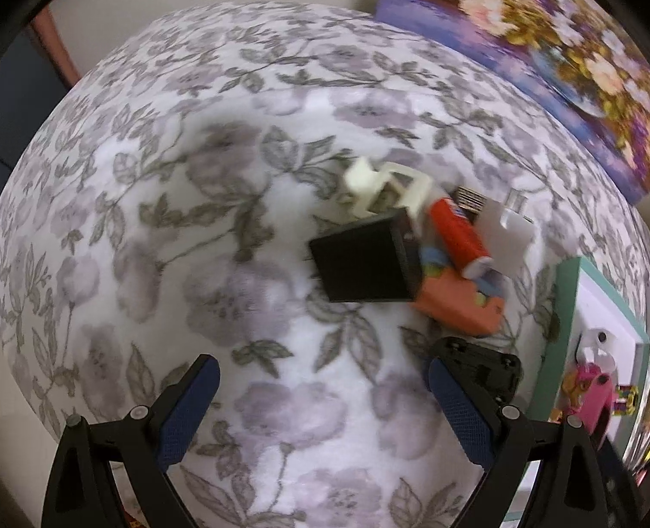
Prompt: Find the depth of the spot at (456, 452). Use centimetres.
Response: 13.4 cm

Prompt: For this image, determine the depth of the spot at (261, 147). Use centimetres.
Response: 18.6 cm

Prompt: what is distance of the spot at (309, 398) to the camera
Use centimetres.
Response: 14.2 cm

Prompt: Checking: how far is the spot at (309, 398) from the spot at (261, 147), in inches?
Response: 7.1 in

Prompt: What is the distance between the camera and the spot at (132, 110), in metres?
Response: 0.201 m

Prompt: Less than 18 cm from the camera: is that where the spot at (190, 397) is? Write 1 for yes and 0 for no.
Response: 1

